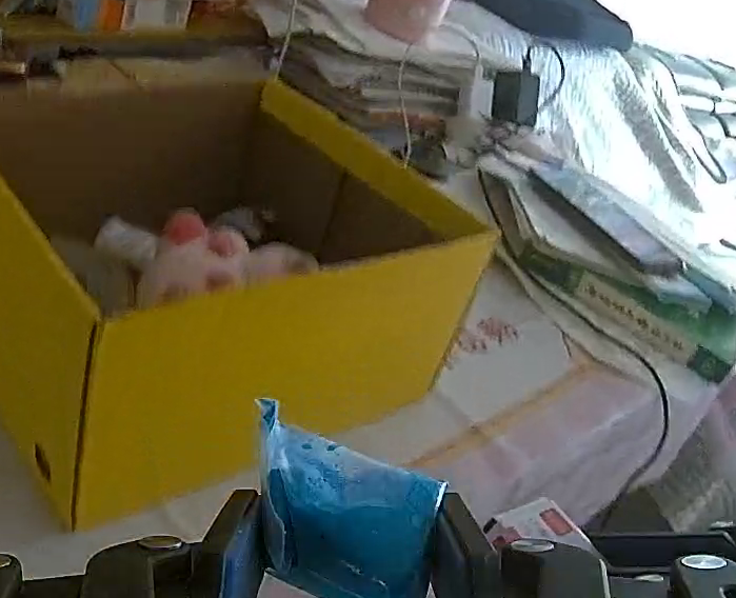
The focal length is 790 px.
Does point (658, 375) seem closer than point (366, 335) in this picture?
No

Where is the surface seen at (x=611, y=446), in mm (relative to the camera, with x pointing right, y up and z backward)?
(175, -105, -541)

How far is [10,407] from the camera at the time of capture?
13.14 inches

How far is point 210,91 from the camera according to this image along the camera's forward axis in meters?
0.491

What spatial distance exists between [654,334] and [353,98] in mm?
395

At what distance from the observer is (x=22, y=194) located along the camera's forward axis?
43.4 cm

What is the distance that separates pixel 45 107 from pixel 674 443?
555 mm

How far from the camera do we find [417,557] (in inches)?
4.97

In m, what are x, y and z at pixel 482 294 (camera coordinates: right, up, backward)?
(0.089, 0.004, -0.607)

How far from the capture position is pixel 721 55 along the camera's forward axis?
2522mm

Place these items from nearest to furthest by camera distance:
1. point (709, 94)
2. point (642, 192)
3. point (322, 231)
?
1. point (322, 231)
2. point (642, 192)
3. point (709, 94)

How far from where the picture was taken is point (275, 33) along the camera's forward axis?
0.786m

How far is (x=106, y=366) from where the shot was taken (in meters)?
0.264

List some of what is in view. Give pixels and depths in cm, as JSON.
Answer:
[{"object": "crumpled blue packet", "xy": [345, 536], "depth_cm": 13.0}]

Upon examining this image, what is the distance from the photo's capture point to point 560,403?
0.515 metres

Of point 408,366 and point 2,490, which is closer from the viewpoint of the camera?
point 2,490

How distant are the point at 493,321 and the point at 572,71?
1.017 meters

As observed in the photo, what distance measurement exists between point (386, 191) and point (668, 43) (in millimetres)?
2092
